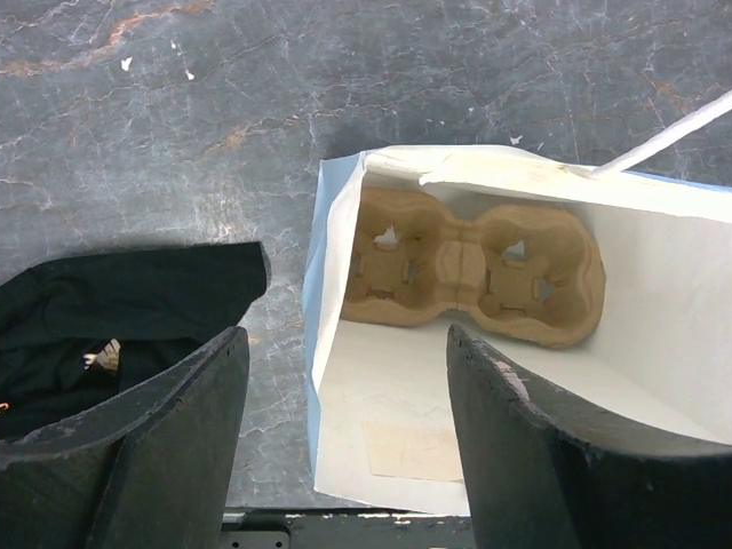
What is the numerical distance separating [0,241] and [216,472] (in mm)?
381

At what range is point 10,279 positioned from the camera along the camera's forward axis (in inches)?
15.34

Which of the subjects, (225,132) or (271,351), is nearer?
(225,132)

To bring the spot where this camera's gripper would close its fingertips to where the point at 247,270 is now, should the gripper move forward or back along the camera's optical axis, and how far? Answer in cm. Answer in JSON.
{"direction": "forward", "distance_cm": 25.3}

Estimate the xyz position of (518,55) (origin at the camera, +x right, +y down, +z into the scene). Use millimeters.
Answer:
(124, -179, 406)

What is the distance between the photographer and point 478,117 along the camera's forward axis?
41.2 centimetres

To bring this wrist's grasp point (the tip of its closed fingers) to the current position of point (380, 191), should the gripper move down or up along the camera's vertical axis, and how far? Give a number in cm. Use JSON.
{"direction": "up", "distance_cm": 8.4}

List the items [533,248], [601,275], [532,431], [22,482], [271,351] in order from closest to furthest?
[22,482], [532,431], [601,275], [533,248], [271,351]

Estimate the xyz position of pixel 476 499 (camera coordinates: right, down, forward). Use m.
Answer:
(0.026, 0.052, 0.115)

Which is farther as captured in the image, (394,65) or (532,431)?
(394,65)

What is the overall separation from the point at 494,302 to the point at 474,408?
0.956ft

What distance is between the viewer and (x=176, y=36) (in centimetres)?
37.1

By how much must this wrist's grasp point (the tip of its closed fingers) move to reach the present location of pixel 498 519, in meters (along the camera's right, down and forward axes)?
(0.033, 0.030, -0.049)

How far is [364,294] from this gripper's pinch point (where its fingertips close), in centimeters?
24.5

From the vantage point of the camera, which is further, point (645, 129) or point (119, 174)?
point (645, 129)

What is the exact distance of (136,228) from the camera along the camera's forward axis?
395 millimetres

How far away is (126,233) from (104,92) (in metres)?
0.110

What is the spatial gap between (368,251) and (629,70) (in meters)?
0.268

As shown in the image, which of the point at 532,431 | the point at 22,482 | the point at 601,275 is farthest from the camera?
the point at 601,275

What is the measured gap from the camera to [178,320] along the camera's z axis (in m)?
0.375

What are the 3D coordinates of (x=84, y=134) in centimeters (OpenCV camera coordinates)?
(-21.9, -10.9, 37.6)

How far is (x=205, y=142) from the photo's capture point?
0.389 metres

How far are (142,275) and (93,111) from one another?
5.23 inches

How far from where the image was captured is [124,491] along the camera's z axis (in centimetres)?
6.7

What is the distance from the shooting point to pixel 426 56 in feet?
1.302

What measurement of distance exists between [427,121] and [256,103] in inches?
5.44

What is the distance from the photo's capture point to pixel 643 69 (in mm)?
421
